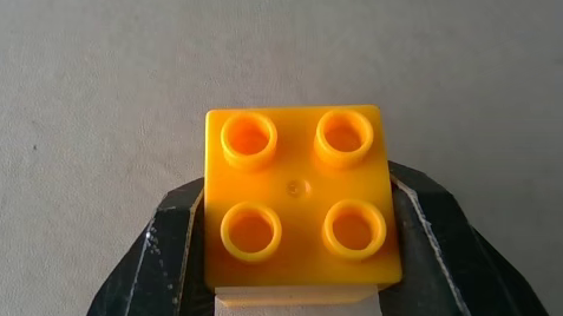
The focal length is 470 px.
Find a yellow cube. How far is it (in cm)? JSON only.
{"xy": [294, 203], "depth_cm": 8.0}
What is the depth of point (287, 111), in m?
0.087
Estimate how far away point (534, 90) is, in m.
0.139
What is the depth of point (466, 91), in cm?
14.1
